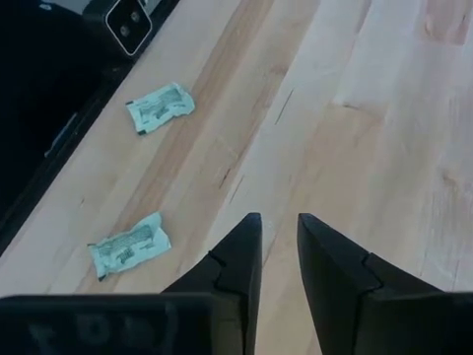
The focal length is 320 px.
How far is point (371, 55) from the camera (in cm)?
27.8
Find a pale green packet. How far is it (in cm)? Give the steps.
Pixel: (129, 248)
Opposite edges: (94, 264), (163, 231)
Size in pixels = sqrt((163 - 94)^2 + (264 - 231)^2) = 76 px
Physical size: about 5.2 cm
Depth = focal length * physical size / size in pixels = 320 * 5.2 / 76 = 21.9 cm
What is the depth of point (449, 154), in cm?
23.4
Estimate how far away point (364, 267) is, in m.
0.069
